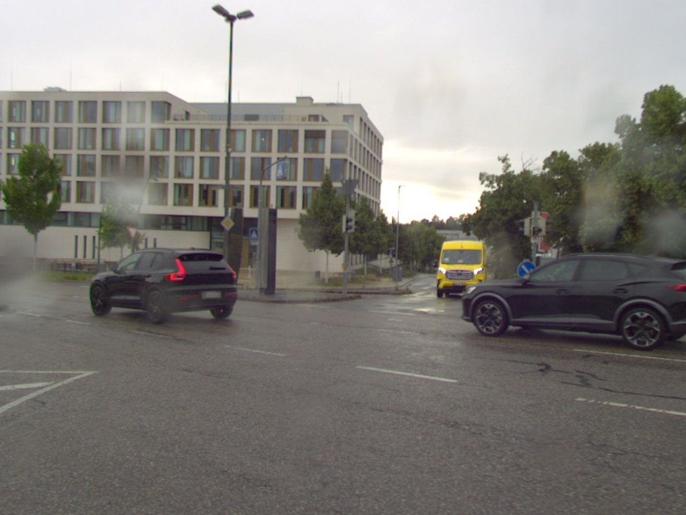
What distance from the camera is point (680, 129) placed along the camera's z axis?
32.9 metres

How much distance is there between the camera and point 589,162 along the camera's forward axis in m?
48.4

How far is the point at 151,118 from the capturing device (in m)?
76.4

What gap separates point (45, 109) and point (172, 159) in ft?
60.8

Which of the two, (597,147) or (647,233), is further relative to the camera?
(597,147)

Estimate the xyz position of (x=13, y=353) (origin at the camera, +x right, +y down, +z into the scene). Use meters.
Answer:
(-5.10, 1.43, 9.75)

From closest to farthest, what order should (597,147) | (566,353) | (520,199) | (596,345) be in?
(566,353)
(596,345)
(597,147)
(520,199)

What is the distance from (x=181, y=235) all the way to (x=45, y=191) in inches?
1531

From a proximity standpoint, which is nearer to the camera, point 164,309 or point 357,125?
point 164,309

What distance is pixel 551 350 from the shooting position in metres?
9.62

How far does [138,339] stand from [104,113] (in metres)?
73.7

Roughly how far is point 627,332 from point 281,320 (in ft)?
26.3

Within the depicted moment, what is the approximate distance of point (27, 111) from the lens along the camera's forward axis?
79341 mm

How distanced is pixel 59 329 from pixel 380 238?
45488 mm

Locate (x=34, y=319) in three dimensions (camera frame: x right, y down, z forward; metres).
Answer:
(-7.34, 1.44, 14.97)

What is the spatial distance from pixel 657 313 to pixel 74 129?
80624 millimetres

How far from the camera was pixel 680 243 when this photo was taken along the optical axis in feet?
103

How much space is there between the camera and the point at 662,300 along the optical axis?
30.2 ft

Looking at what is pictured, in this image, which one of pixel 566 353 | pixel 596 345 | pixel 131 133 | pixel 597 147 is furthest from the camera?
pixel 131 133

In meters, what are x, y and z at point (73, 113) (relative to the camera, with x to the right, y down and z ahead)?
(-33.75, -17.60, 78.07)

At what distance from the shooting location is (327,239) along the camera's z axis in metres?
40.9

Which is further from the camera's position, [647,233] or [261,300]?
[647,233]

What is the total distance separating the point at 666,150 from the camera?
32.1 m
